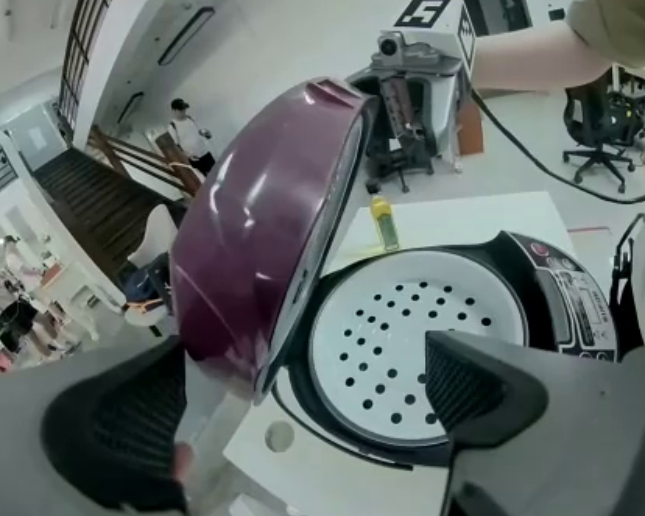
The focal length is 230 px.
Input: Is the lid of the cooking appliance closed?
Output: No, it is open.
Input: Point [105, 303] or the yellow bottle near [384, 220]: which one is farther away from the camera?
Output: point [105, 303]
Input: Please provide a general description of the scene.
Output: A cooking appliance with a raised purple lid stands on a white surface, with a perforated white tray visible inside it. Dark gripper jaws appear in the foreground, and a yellow bottle stands behind the appliance. The surrounding room has pale walls, chairs, a dark staircase and people in the background.
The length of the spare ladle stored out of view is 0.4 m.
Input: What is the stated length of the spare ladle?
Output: The stated length of the spare ladle is 0.4 m.
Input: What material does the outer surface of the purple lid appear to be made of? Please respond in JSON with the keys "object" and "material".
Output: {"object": "purple lid", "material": "plastic"}
